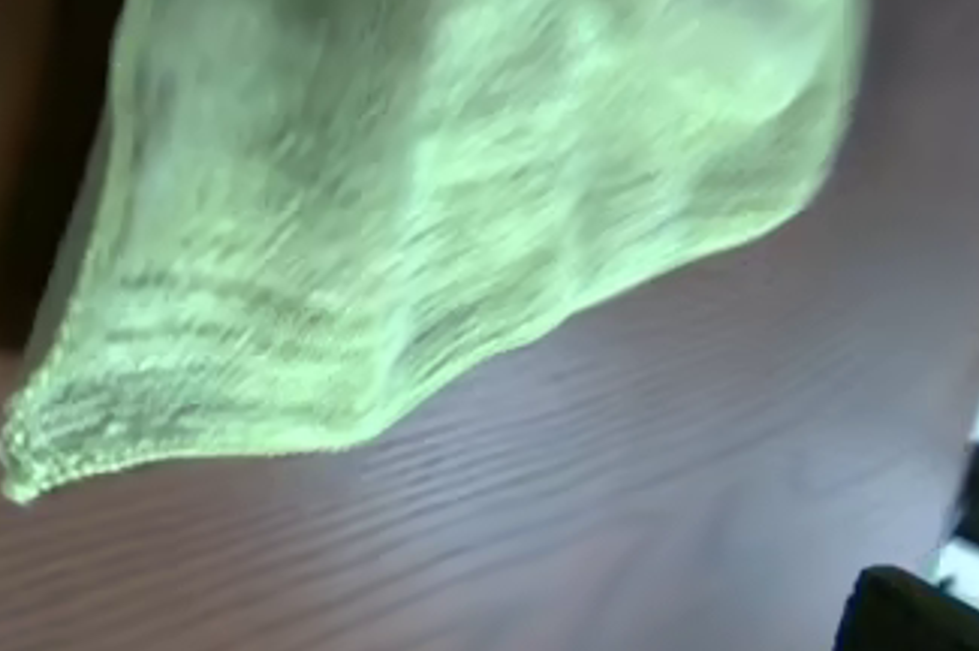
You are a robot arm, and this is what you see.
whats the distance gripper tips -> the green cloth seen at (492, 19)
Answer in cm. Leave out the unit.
11.7
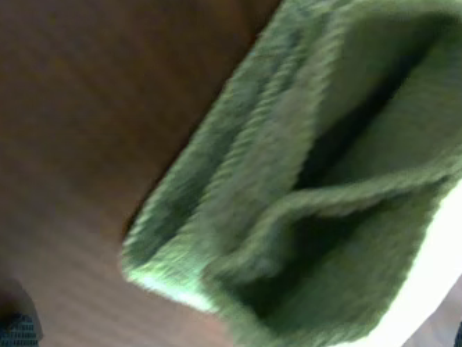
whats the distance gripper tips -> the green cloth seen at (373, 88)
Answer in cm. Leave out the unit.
5.9
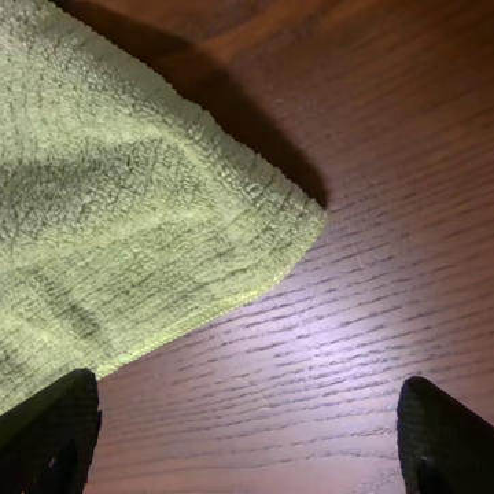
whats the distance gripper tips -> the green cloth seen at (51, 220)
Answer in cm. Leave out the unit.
10.5
